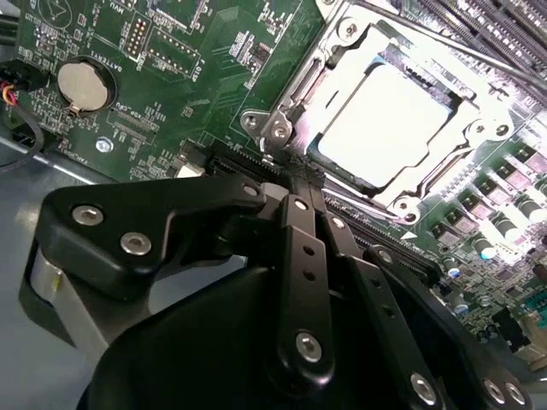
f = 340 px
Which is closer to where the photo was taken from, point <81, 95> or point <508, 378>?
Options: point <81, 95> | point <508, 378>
point <508, 378>
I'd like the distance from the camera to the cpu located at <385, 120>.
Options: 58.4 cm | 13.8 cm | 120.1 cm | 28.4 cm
13.8 cm
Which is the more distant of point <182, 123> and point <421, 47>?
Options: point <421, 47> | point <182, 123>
point <182, 123>
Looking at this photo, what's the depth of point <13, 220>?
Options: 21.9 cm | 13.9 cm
13.9 cm
